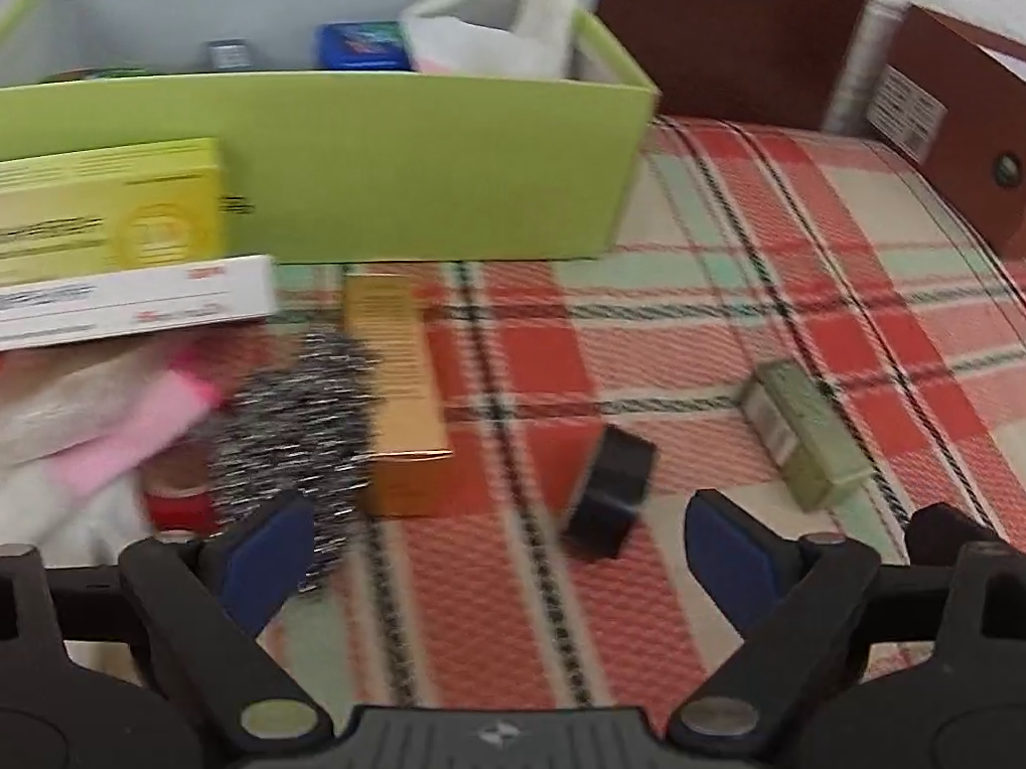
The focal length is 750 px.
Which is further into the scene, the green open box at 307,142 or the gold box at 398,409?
The green open box.
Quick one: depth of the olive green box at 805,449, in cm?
26.1 cm.
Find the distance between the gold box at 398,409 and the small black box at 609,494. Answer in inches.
2.7 in.
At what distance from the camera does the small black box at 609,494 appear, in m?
0.220 m.
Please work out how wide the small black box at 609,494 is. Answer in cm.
2.1 cm.
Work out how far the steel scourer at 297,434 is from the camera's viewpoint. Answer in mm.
190 mm.
